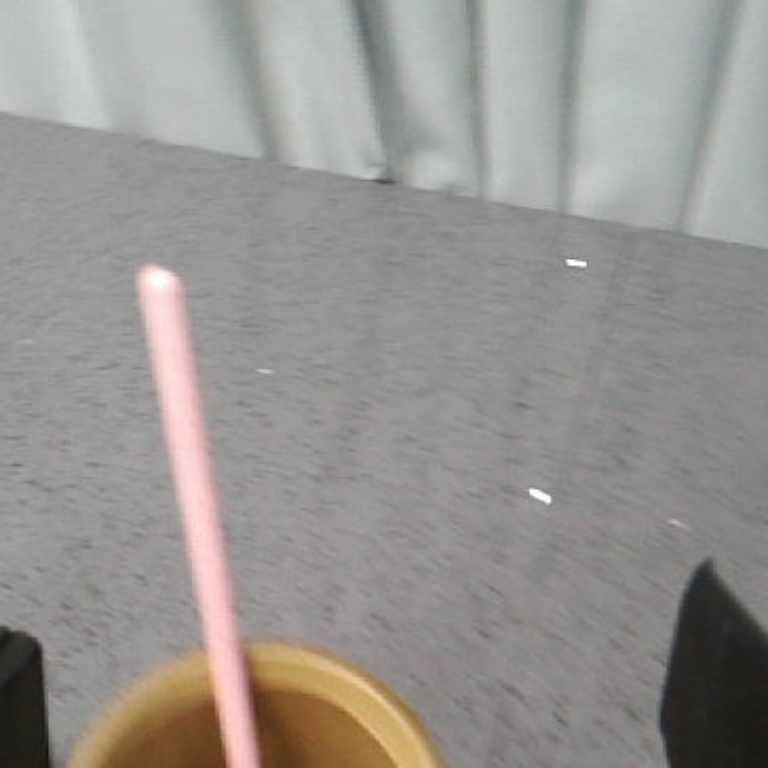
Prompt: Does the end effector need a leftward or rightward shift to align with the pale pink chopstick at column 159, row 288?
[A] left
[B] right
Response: [A] left

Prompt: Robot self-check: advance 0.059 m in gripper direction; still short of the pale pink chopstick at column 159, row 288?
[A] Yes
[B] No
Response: [A] Yes

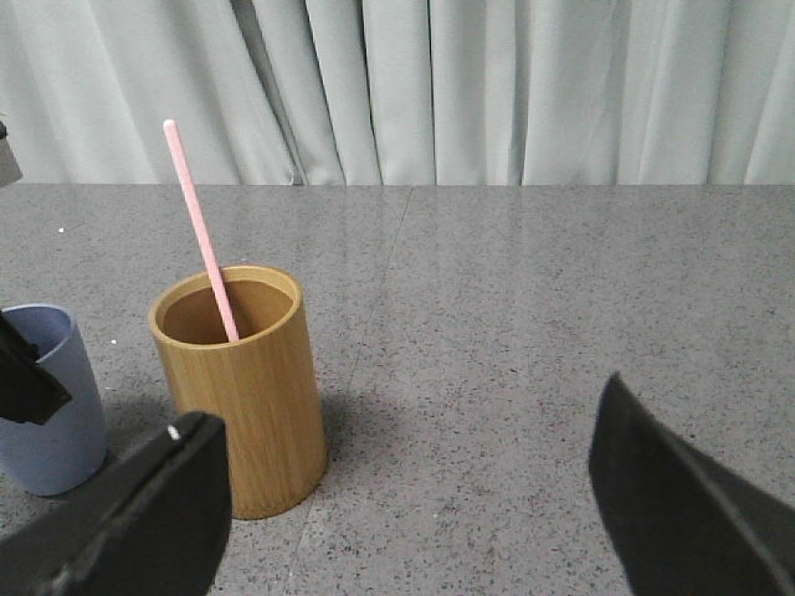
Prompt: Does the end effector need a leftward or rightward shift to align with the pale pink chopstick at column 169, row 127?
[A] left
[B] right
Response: [A] left

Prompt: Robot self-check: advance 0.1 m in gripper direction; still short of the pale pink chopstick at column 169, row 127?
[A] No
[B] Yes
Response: [B] Yes

